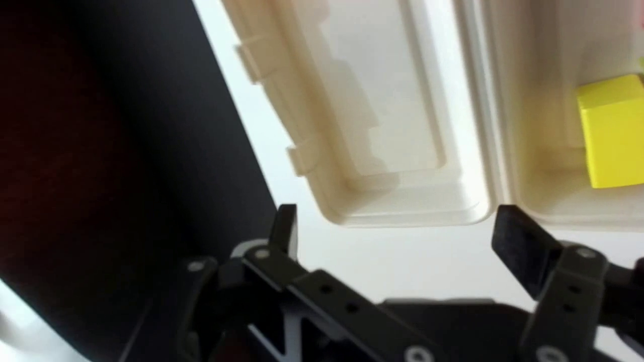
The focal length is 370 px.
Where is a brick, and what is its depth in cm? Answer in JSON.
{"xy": [615, 136], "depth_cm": 20.6}
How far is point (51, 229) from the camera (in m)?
0.697
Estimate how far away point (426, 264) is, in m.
0.384
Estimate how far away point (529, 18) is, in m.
0.219
